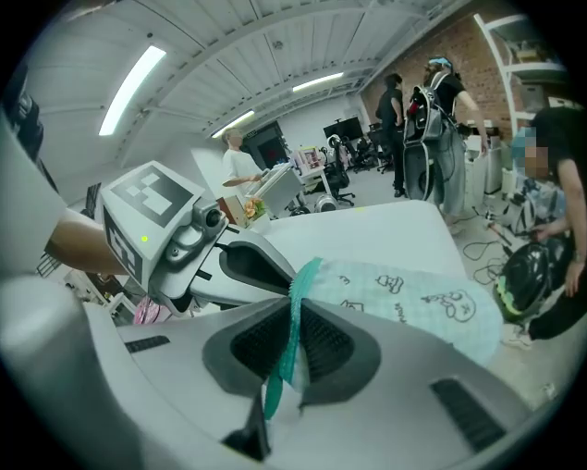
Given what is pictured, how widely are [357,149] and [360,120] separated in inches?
50.07

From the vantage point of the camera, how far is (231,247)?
0.14 meters

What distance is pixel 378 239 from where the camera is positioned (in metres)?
0.27

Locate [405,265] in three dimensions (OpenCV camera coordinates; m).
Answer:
(0.182, 0.051, 0.189)

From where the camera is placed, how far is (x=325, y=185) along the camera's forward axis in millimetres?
1829

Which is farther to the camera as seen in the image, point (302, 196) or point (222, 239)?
point (302, 196)

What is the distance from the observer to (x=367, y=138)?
330.5cm

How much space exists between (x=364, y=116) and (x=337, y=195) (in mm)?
3784

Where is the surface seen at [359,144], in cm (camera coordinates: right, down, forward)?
(186.7, -257.3, 334.8)

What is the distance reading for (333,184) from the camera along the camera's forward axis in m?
2.06

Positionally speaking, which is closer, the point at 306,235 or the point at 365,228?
the point at 365,228

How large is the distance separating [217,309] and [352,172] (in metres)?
4.67

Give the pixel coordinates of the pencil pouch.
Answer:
(413,295)

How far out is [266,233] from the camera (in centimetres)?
54.7

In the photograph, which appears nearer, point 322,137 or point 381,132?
point 381,132

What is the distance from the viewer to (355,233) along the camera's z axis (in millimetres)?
316

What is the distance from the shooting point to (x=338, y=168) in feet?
6.59

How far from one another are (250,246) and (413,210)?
0.38m
